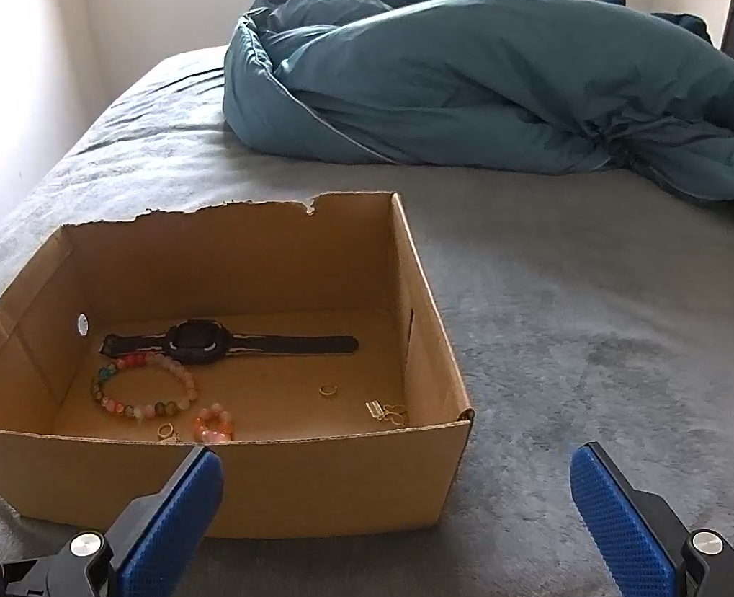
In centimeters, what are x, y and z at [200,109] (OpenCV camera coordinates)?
(-35.6, -40.3, 83.8)

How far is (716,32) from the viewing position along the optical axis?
1.110 metres

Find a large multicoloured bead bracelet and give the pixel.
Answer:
(142,388)

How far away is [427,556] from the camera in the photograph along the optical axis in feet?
0.717

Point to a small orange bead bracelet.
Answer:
(212, 424)

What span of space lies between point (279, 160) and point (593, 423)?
1.901ft

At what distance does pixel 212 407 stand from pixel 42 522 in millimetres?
163

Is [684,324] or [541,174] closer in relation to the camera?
[684,324]

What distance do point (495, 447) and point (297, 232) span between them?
22.2cm

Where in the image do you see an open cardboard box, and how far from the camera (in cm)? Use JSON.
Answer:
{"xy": [315, 485], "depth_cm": 18.7}

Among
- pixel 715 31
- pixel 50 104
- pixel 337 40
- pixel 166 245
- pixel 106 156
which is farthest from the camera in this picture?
pixel 50 104

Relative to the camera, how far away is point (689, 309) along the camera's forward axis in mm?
392

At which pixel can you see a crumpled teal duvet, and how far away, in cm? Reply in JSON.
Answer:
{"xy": [495, 73], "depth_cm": 55.2}

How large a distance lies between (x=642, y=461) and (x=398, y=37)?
58.2cm

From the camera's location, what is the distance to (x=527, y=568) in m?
0.206

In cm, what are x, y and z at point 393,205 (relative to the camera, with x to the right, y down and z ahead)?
(2.0, -7.1, 33.2)

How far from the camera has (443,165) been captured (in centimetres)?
64.4

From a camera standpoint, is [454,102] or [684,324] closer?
[684,324]

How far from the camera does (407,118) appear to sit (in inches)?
23.75

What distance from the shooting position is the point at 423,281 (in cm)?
24.1

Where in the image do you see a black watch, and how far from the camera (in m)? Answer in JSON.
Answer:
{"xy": [199, 344], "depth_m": 0.346}

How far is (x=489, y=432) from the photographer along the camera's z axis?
0.290m
